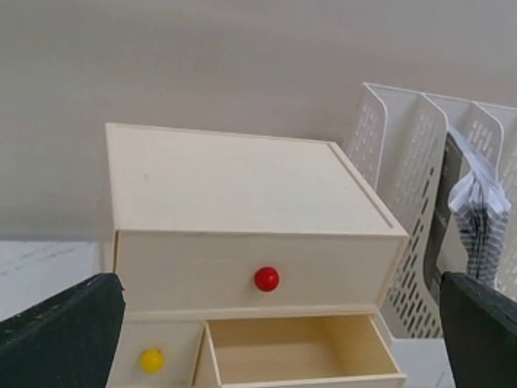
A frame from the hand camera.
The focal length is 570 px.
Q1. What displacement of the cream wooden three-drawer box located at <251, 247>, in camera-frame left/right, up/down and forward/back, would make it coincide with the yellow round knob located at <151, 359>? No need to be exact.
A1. 8 centimetres to the left, then 9 centimetres down, then 2 centimetres forward

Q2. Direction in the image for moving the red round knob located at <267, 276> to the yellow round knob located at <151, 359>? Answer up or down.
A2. down

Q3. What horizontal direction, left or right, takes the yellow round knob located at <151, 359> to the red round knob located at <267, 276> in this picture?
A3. right

